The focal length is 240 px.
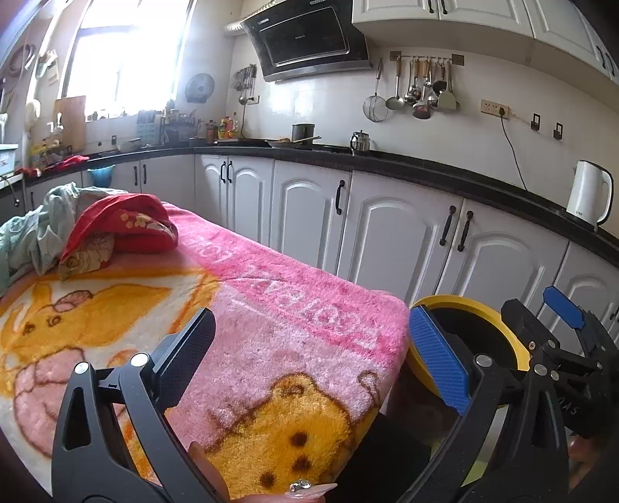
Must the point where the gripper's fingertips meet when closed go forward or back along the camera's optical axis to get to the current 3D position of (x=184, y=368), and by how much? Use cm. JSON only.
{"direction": "back", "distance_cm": 5.4}

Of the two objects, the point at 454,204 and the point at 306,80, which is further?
the point at 306,80

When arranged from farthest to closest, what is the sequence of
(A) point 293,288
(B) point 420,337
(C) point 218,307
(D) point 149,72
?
(D) point 149,72 > (A) point 293,288 > (C) point 218,307 > (B) point 420,337

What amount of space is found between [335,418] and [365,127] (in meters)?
1.416

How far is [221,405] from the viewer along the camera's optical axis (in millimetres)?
163

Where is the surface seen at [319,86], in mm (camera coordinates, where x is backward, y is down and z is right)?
(-1349, -1076, 67)

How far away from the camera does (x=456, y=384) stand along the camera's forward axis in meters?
0.063

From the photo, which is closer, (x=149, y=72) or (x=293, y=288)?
(x=293, y=288)

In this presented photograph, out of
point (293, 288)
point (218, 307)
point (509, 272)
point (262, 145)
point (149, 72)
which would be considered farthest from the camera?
point (149, 72)

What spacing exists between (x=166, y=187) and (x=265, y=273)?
141.9 centimetres

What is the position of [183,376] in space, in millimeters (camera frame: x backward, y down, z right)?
(-74, 52, -50)

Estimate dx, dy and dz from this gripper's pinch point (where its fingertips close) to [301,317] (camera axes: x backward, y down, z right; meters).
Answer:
(-0.164, 0.055, -0.010)

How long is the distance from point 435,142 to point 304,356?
4.060 feet

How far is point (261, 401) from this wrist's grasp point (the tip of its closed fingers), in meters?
0.120

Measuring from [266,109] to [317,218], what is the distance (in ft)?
4.269

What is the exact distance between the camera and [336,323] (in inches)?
11.37

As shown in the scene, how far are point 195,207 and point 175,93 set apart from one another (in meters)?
1.130

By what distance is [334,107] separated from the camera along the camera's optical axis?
4.391 feet

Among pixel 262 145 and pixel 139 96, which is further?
pixel 139 96

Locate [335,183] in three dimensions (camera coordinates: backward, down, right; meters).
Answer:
(-0.860, -0.232, 0.097)

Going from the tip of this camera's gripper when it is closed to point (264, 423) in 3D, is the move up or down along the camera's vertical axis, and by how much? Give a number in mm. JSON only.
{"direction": "down", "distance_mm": 112}

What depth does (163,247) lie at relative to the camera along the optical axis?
368mm

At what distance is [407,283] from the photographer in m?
0.778

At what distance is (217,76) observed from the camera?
176.0 centimetres

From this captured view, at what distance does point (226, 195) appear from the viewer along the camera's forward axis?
133.6 cm

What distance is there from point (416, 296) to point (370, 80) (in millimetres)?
1213

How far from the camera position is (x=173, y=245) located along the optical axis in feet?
1.216
